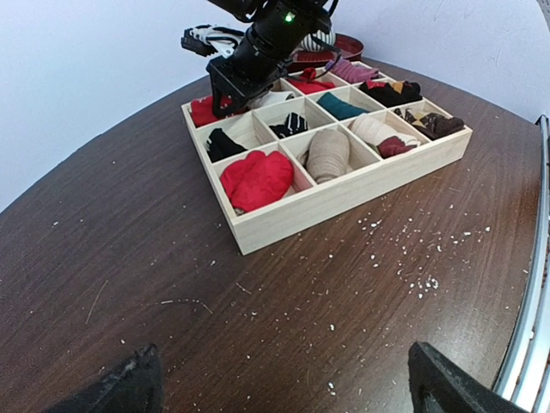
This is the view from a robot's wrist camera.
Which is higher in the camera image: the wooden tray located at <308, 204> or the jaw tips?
The wooden tray located at <308, 204>.

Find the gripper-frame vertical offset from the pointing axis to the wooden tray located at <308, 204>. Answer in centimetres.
2.0 centimetres down.

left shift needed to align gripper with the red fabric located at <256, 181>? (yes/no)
Yes.

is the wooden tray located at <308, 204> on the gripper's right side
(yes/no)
Yes.

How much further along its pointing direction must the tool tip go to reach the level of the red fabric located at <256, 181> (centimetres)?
21.0 centimetres.

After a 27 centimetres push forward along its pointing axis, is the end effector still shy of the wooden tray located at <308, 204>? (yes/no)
No.

